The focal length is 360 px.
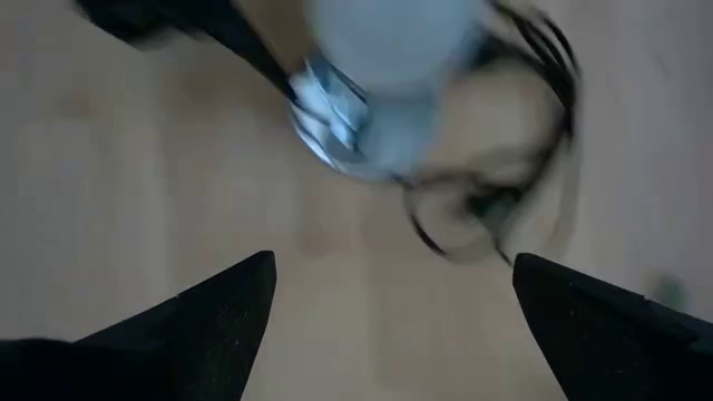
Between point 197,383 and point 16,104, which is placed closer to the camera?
point 197,383

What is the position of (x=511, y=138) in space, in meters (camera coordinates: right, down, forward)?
(0.112, -0.047, 0.267)

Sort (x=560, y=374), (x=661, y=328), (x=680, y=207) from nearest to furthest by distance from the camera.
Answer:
(x=661, y=328)
(x=560, y=374)
(x=680, y=207)

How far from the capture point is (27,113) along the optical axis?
23.5 centimetres

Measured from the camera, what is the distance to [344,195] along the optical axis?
9.87 inches

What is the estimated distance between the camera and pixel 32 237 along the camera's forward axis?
0.746 ft

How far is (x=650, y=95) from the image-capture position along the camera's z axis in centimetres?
28.2

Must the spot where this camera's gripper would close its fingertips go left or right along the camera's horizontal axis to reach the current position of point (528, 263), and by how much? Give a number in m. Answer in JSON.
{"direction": "right", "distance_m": 0.035}

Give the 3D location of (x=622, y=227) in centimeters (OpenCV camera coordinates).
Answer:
(19.1, 1.9, 26.2)

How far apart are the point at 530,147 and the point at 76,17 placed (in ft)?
1.085

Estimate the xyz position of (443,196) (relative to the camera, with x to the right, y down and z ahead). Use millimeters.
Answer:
(60, -4, 258)

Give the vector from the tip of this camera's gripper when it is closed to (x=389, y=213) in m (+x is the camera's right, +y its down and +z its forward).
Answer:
(0.010, -0.011, 0.143)

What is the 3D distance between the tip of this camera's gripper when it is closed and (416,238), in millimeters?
146

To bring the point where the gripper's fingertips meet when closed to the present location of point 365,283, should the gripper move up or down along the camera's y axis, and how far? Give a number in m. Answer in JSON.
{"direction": "down", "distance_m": 0.036}

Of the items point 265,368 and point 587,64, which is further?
point 587,64

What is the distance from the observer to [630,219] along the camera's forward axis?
0.865ft

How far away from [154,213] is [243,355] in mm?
188

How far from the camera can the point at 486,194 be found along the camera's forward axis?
0.854 ft

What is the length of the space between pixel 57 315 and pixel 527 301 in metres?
0.269

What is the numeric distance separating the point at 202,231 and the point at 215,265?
24 millimetres

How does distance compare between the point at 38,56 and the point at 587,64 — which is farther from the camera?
the point at 587,64

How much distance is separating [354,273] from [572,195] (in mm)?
168

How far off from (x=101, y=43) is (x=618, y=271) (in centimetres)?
39.2

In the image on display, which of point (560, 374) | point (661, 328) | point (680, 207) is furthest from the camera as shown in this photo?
point (680, 207)

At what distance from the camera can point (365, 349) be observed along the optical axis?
239 millimetres

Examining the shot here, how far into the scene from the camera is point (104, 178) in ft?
0.774

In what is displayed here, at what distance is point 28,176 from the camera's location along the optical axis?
0.231m
